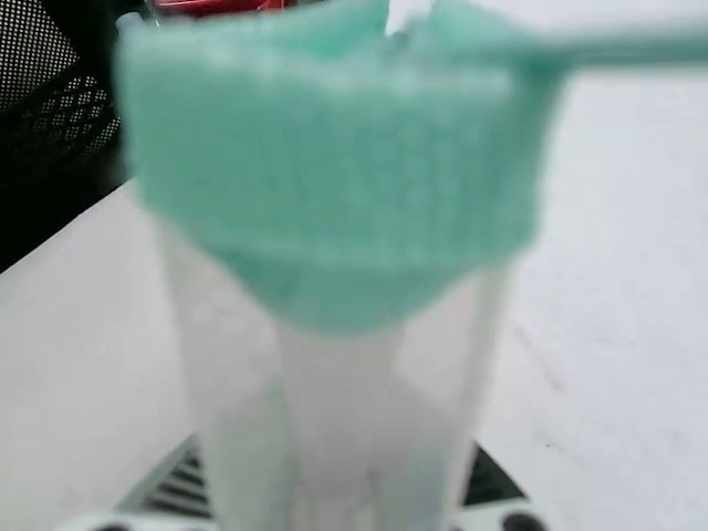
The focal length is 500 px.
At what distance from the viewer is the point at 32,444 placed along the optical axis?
24.6cm

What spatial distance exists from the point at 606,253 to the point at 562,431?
93 mm

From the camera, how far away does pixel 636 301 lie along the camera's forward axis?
0.785 ft

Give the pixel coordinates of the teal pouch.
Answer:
[332,188]

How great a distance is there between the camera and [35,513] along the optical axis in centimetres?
23.2

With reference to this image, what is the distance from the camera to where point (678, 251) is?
248mm

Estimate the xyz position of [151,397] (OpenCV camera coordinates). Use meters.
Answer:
(-0.103, 0.066, 0.251)

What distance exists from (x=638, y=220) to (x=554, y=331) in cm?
7.7

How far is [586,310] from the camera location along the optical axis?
0.789 feet

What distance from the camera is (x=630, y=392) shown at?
221mm

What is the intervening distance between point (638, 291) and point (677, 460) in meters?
0.077

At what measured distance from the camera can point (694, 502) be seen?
7.79 inches

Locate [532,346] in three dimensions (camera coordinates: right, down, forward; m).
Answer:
(0.083, 0.038, 0.235)

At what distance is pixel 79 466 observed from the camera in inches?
9.41

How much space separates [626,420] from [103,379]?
0.819 feet
